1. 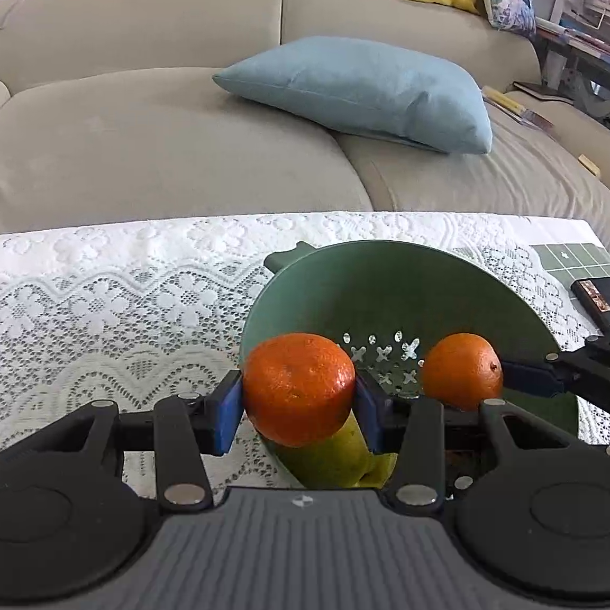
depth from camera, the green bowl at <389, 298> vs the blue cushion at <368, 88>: closer
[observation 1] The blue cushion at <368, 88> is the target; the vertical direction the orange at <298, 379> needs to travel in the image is up.
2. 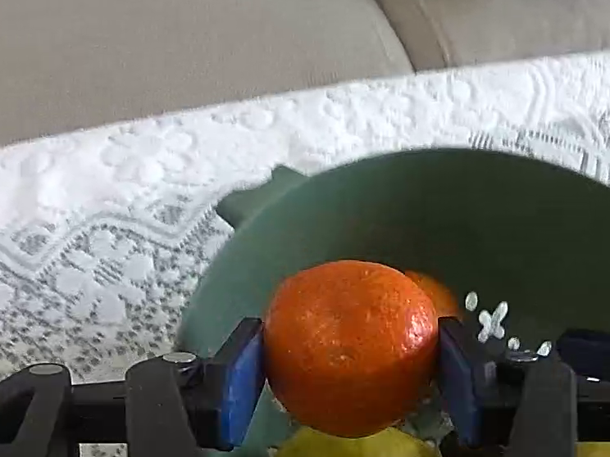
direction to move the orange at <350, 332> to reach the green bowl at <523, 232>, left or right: right
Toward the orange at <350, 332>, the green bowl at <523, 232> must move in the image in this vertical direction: down.
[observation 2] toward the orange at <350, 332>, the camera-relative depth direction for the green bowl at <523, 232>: closer
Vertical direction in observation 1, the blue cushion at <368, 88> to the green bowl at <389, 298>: down.
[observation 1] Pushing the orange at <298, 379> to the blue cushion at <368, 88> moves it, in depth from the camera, farther
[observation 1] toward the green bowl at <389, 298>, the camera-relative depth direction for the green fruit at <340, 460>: farther
